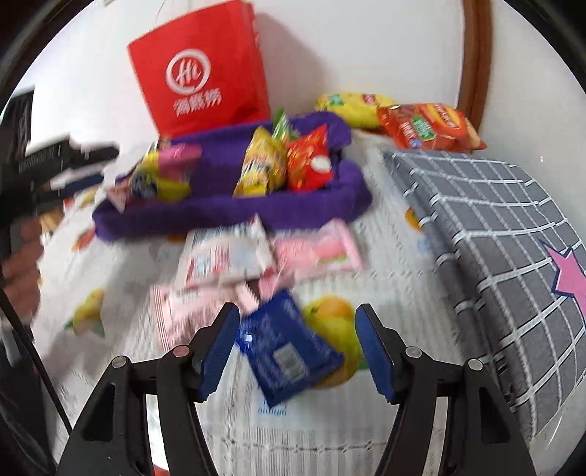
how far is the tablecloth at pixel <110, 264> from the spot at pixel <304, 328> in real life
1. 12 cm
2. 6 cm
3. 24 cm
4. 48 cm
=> 3
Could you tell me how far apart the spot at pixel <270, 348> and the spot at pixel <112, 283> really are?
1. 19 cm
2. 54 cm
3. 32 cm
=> 1
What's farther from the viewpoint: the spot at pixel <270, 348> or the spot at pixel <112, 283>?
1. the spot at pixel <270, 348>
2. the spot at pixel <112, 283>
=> 2
